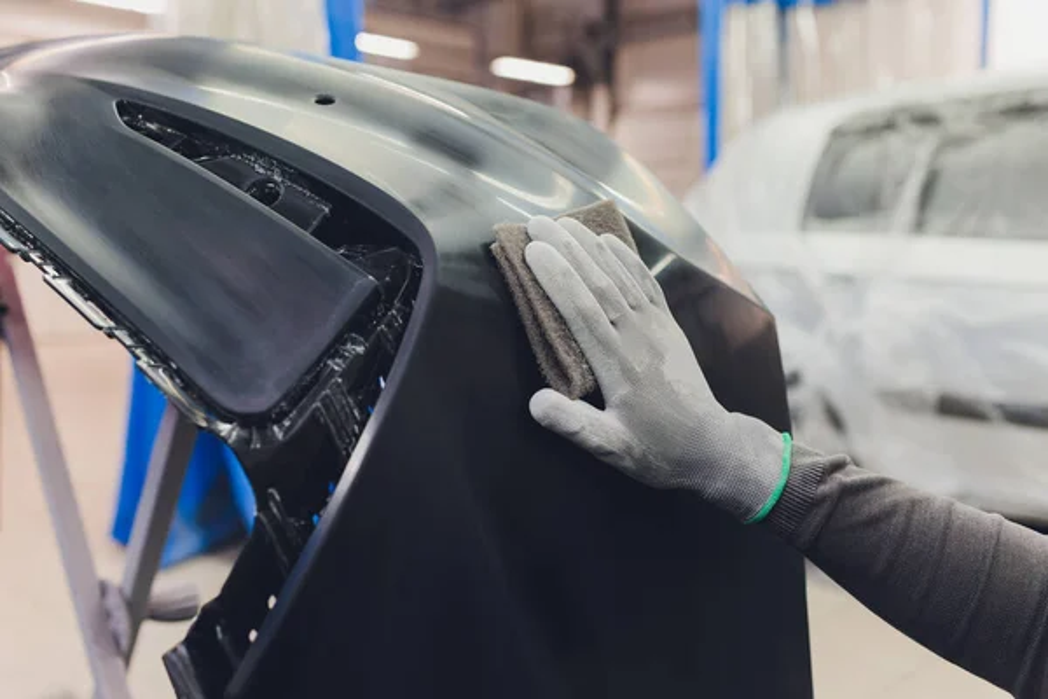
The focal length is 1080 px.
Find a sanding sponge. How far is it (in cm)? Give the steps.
Position in the image: (544, 310)
Endpoints: (552, 387), (566, 214)
Size in the image = √((566 − 552)² + (387 − 214)²) = 174 px
Real size ≈ 10.6 cm
Distance from the camera = focal length × real size ÷ size in the image = 1080 × 10.6 ÷ 174 = 65.8 cm
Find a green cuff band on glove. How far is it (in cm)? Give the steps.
Position in the image: (779, 484)
Endpoints: (755, 523), (792, 437)
Size in the image = √((792 − 755)² + (523 − 437)²) = 94 px
Real size ≈ 5.9 cm
Distance from the camera = focal length × real size ÷ size in the image = 1080 × 5.9 ÷ 94 = 67.8 cm
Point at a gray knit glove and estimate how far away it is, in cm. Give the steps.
Position in the image: (648, 381)
Endpoints: (530, 224), (753, 521)
Size in the image = √((753 − 530)² + (521 − 224)²) = 371 px
Real size ≈ 22.9 cm
Distance from the camera = focal length × real size ÷ size in the image = 1080 × 22.9 ÷ 371 = 66.7 cm
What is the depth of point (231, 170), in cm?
71.4
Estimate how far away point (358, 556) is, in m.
0.60
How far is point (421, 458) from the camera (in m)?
0.61
